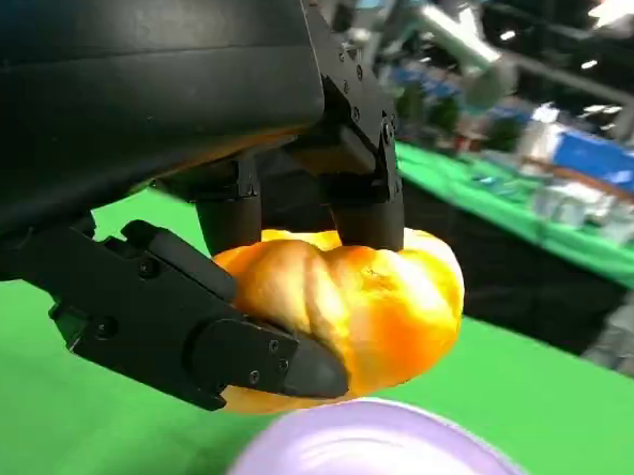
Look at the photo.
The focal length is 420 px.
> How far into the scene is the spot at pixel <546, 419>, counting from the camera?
The camera sees the spot at pixel <546, 419> at a depth of 33.9 cm.
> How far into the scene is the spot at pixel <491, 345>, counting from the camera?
The camera sees the spot at pixel <491, 345> at a depth of 43.7 cm.
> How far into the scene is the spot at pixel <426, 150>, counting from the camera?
The camera sees the spot at pixel <426, 150> at a depth of 108.2 cm.
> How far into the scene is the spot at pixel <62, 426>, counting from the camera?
The camera sees the spot at pixel <62, 426> at a depth of 20.8 cm.
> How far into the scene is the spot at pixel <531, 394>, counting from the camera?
The camera sees the spot at pixel <531, 394> at a depth of 36.9 cm.
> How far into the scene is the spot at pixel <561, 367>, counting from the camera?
The camera sees the spot at pixel <561, 367> at a depth of 43.6 cm.
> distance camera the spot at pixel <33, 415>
The spot at pixel <33, 415> appears at a camera distance of 20.9 cm.
